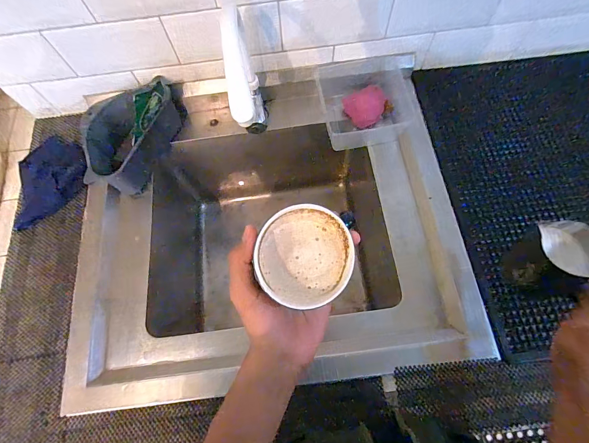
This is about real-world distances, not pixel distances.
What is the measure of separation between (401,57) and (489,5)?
0.558 ft

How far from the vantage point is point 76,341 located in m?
0.546

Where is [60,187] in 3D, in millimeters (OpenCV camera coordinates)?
(-456, -66, 619)

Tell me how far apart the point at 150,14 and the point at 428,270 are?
652 mm

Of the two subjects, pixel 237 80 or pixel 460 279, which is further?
pixel 460 279

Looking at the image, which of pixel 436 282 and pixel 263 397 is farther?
pixel 436 282

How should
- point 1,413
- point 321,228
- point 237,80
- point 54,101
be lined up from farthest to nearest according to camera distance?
point 54,101 > point 1,413 > point 237,80 > point 321,228

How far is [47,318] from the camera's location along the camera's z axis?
55.5cm

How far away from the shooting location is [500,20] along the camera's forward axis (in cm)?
62.9

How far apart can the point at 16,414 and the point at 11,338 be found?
0.403 feet

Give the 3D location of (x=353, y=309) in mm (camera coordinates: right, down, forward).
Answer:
(159, 240, 864)

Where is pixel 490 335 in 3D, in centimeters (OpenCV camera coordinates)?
(31.7, 18.4, 51.2)

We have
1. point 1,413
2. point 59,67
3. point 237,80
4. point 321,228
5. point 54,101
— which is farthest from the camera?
point 54,101

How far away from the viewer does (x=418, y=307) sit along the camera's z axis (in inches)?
21.81

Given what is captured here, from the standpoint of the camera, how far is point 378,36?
62.1cm

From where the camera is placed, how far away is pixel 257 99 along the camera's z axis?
63.3cm

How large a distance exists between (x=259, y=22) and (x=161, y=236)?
44.6cm

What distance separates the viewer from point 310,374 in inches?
19.73

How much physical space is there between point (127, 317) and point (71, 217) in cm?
22.8

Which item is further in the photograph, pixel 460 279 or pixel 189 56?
pixel 189 56

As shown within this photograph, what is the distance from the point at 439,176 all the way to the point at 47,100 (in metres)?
0.830

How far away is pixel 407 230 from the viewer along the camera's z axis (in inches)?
23.52

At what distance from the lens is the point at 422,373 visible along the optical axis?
497mm
